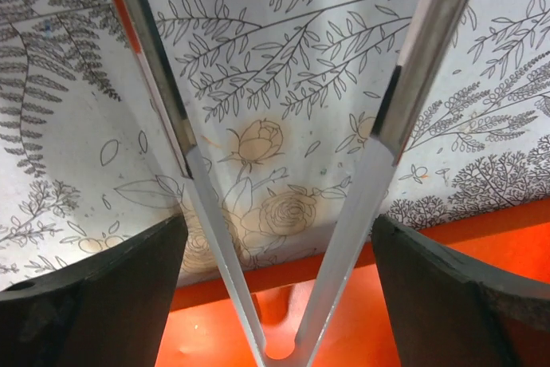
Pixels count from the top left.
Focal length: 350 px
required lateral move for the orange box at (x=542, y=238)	Right.
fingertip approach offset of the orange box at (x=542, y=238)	0.018 m.
